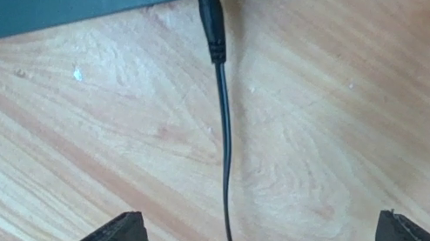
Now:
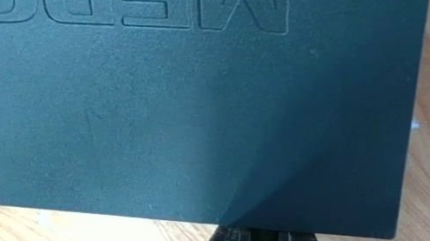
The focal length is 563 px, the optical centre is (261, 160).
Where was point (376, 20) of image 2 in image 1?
out of view
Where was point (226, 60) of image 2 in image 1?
out of view
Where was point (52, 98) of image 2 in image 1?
out of view
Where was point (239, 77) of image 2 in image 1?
out of view
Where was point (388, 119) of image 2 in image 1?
out of view
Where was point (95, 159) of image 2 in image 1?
out of view
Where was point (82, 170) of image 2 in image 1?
out of view
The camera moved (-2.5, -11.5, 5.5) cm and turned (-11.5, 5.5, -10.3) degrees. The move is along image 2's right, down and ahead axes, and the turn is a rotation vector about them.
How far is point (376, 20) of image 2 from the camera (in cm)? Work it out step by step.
In image 1: out of view, so can't triangulate
Depth ≈ 10.0 cm
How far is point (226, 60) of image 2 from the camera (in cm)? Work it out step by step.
In image 1: out of view, so can't triangulate
Depth ≈ 10.6 cm
